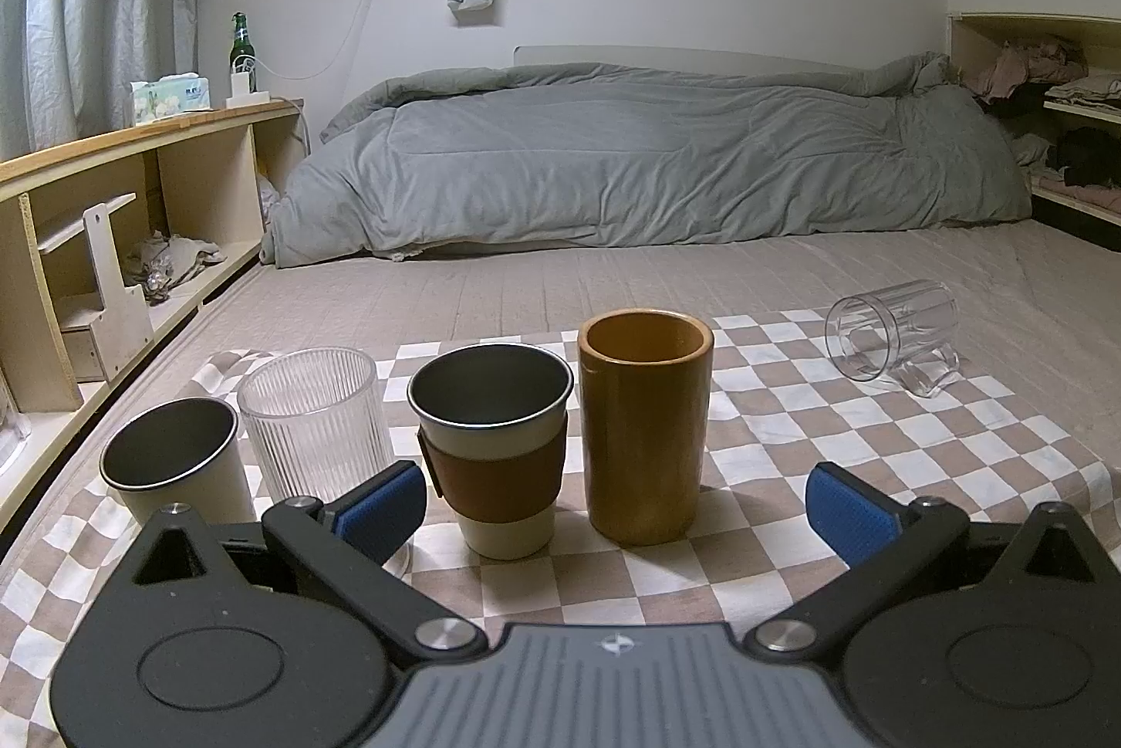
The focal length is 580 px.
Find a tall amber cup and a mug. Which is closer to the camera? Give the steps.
Tall amber cup: pixel (649, 383), depth ≈ 27.3 cm
Mug: pixel (491, 404), depth ≈ 31.3 cm
Depths: 27.3 < 31.3
Closer: tall amber cup
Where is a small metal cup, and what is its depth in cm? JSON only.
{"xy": [177, 452], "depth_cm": 24.3}
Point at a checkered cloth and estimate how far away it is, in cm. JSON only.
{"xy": [974, 445], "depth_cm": 37.9}
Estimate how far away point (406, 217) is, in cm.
99.9
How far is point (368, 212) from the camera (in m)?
0.993
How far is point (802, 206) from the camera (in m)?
1.185
